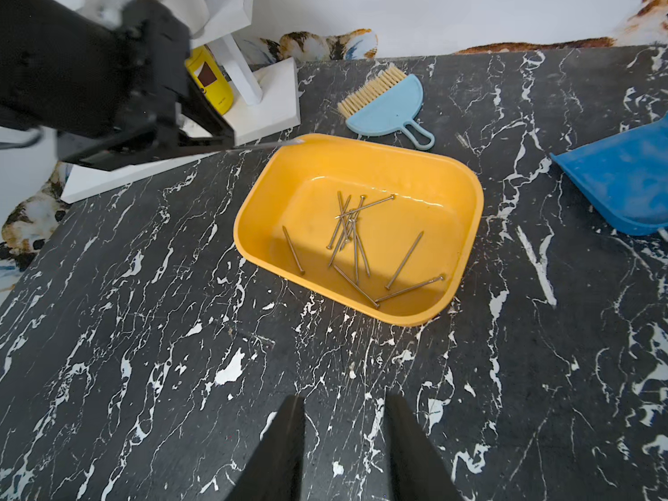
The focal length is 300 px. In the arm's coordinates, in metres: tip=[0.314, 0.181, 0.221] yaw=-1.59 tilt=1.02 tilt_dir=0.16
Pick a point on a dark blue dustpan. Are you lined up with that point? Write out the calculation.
Dark blue dustpan: pixel (656, 176)
Where the gripper would land if lowered straight down: (408, 421)
Gap right in the image ≈ 0.263 m
Gap up in the image ≈ 0.199 m
Image right, in the arm's axes = (cos(yaw), sin(yaw)) = (cos(-1.59), sin(-1.59)) = (-0.019, -1.000)
Image up, in the arm's axes = (-sin(yaw), cos(yaw)) = (1.000, -0.019)
Move = gap right · image right + gap up · image up = 0.263 · (-0.019, -1.000) + 0.199 · (1.000, -0.019) = (0.194, -0.267) m
New position = tip + move = (0.314, 0.181) + (0.194, -0.267) = (0.508, -0.086) m
Length of the move = √(0.194² + (-0.267)²) = 0.330 m
Lined up (within 0.02 m)? 0.330 ≥ 0.02, so no
